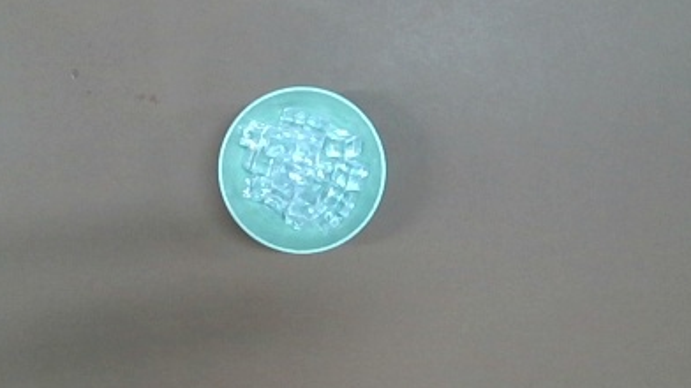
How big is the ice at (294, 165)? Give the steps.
Actual span ~ 10.7 cm
Opposite edges: (241, 137), (355, 197)
Apparent span = sqrt((355 - 241)**2 + (197 - 137)**2) = 129 px
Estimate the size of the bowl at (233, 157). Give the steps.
Actual span ~ 13.7 cm
Opposite edges: (217, 171), (386, 171)
Apparent span = 386 - 217 = 169 px
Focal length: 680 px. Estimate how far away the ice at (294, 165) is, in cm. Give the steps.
Distance = focal length * actual span / apparent span = 680 * 10.7 / 129 = 56.4 cm
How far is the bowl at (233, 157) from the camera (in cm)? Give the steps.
Distance = focal length * actual span / apparent span = 680 * 13.7 / 169 = 55.1 cm
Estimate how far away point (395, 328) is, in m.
0.614
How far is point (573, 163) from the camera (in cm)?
59.4
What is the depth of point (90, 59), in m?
0.589
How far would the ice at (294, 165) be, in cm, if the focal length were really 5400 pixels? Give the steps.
Distance = focal length * actual span / apparent span = 5400 * 10.7 / 129 = 447.9 cm
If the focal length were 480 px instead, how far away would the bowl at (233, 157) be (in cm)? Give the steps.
Distance = focal length * actual span / apparent span = 480 * 13.7 / 169 = 38.9 cm
